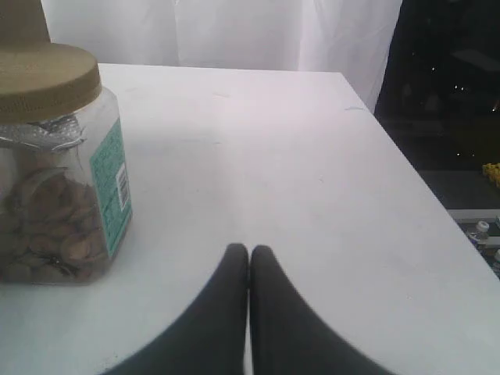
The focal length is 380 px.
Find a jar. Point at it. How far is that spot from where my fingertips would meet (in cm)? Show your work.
Where the fingertips would meet: pixel (247, 273), depth ≈ 12.0 cm
Jar: pixel (55, 156), depth ≈ 24.3 cm
Ahead = object depth − fingertip depth = 24.3 − 12.0 = 12.3 cm
Right of the fingertips ≈ -12.1 cm
Down from the fingertips ≈ -4.1 cm
Distance = √(ahead² + right² + down²) = √(12.3² + (-12.1)² + (-4.1)²) = 17.7 cm
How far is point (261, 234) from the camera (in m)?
0.361
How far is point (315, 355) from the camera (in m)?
0.064
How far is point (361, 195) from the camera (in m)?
0.417
